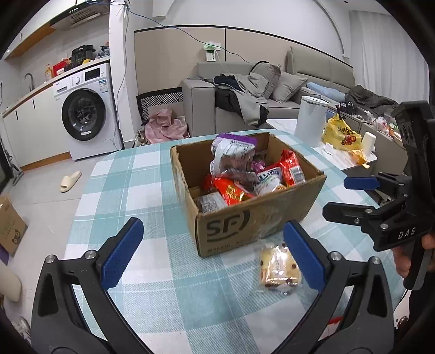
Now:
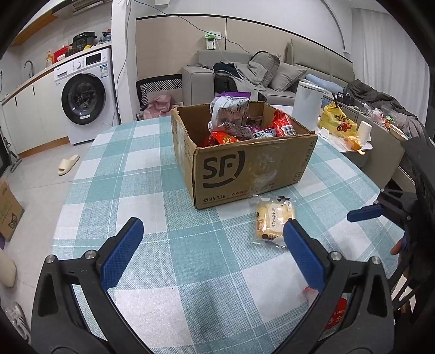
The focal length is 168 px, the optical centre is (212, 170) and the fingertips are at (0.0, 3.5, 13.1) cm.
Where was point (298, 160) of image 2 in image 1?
[305, 202]
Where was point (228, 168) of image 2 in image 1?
[232, 225]
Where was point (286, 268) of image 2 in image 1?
[287, 311]
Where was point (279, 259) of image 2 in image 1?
[280, 303]
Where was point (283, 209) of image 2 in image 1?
[287, 256]
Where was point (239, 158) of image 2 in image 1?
[244, 216]
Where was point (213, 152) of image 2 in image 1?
[216, 216]
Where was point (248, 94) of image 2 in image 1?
[252, 134]
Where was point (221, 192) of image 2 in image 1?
[225, 243]
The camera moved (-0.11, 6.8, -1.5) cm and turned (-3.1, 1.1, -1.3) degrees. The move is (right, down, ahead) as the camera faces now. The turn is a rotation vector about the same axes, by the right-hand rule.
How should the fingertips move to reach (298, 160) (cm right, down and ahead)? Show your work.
Match in image 1: (305, 202)
Lens distortion: too large to triangulate
Depth by eye ≈ 29.2 cm
Right of the camera ≈ 16.3 cm
Down from the camera ≈ -1.9 cm
Offset = (right, down, depth) − fingertips = (16.3, -1.9, 29.2) − (0.0, 3.5, 13.1) = (16.3, -5.4, 16.1) cm
Would the fingertips close on that exact spot? no
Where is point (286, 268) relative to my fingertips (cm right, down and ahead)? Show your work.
Match in image 1: (287, 311)
Lens distortion: too large to triangulate
Depth by eye ≈ 20.0 cm
Right of the camera ≈ 10.8 cm
Down from the camera ≈ 14.5 cm
Offset = (right, down, depth) − fingertips = (10.8, 14.5, 20.0) − (0.0, 3.5, 13.1) = (10.8, 11.0, 6.9) cm
Would the fingertips close on that exact spot? no
